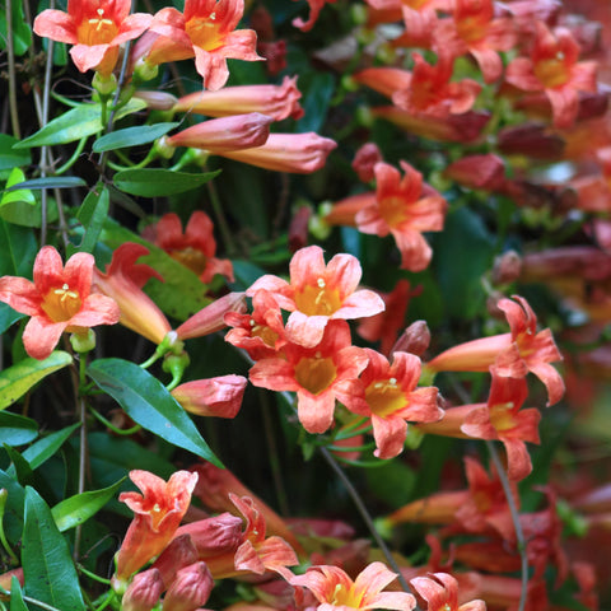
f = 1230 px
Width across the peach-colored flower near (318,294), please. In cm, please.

4.1 cm

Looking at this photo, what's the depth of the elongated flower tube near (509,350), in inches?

16.4 in

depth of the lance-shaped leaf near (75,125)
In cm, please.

39.8 cm

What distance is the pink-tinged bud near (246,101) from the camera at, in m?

0.431 m

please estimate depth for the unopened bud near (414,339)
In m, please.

0.417 m

